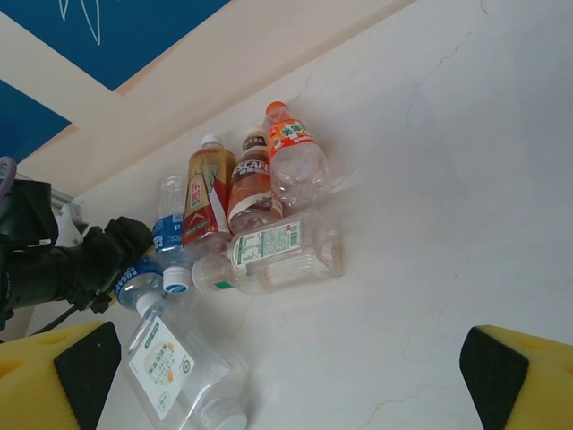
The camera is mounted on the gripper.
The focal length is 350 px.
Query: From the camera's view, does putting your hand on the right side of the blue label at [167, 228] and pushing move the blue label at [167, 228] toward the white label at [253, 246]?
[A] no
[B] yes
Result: A
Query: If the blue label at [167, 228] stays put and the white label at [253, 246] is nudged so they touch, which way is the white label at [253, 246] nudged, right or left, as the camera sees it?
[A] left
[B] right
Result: A
